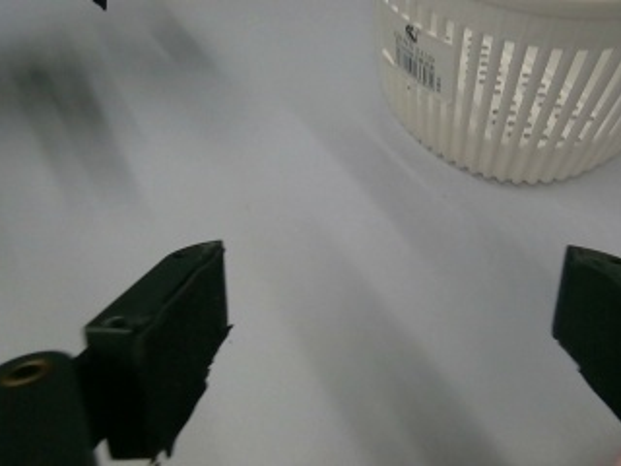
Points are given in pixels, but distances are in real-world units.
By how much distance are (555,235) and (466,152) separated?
58mm

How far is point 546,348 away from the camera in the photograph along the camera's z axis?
0.542 ft

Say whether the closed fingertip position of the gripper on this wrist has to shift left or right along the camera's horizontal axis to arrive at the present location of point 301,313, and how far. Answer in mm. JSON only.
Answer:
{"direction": "left", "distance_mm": 23}

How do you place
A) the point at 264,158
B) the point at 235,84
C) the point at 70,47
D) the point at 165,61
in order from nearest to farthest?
1. the point at 264,158
2. the point at 235,84
3. the point at 165,61
4. the point at 70,47

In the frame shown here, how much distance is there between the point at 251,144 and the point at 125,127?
9.0 cm

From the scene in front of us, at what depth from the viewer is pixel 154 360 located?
67 mm

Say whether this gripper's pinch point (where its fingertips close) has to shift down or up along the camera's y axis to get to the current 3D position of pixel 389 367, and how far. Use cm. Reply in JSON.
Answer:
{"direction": "down", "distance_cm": 5.0}

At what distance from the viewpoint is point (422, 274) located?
0.631 feet

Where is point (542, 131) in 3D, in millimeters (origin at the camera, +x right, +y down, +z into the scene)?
(98, -43, 169)

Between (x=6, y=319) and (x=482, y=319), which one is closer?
(x=482, y=319)

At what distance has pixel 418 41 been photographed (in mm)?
175

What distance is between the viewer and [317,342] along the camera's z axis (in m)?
0.185

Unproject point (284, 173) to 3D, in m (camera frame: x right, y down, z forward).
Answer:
(-0.014, -0.033, 0.239)

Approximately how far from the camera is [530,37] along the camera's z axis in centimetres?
13.7

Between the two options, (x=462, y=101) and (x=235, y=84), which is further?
(x=235, y=84)

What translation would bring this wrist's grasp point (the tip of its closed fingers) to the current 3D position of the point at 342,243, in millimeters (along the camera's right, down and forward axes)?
(-3, -1, 98)

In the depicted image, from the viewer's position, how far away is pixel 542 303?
17.5 cm

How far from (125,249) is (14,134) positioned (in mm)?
139

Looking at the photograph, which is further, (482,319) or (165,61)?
(165,61)

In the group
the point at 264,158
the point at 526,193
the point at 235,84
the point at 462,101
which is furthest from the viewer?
the point at 235,84

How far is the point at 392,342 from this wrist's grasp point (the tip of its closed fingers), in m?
0.081

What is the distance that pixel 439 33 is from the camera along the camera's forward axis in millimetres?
161

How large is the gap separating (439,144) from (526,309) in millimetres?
93

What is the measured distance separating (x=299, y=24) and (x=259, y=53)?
0.135 feet

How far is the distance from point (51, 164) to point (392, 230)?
0.709 ft

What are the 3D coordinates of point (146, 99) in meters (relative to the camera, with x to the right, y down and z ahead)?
(-0.110, -0.090, 0.294)

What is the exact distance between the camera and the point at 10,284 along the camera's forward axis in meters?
0.232
